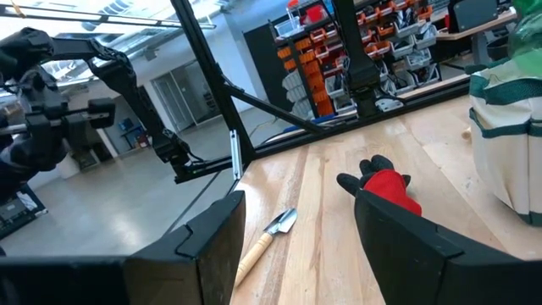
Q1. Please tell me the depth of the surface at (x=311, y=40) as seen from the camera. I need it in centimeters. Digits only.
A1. 241.6

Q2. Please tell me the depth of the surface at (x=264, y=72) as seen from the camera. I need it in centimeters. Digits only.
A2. 355.0

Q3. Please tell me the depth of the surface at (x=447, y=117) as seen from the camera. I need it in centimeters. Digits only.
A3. 57.9

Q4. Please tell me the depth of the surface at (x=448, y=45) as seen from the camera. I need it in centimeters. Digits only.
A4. 212.7

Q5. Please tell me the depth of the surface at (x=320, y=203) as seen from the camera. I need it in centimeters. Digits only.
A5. 46.8

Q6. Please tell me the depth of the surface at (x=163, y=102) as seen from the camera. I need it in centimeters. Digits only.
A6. 496.6

